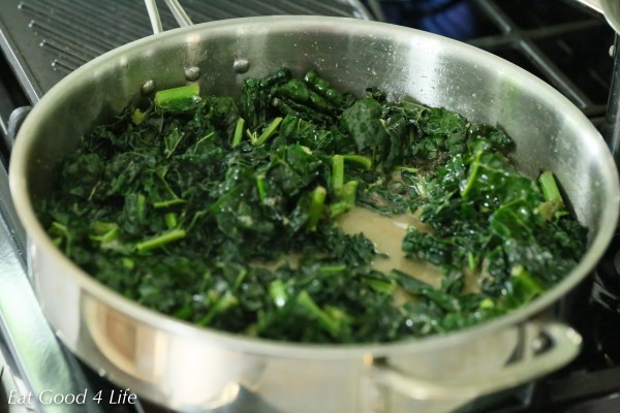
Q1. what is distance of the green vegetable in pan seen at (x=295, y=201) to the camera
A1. ~65.5 cm

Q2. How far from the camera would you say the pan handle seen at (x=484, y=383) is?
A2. ~50.1 cm

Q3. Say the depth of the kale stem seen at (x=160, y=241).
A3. ~61.7 cm

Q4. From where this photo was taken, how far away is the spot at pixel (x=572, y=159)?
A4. ~64.9 cm

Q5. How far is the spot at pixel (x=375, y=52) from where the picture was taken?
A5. ~72.0 cm

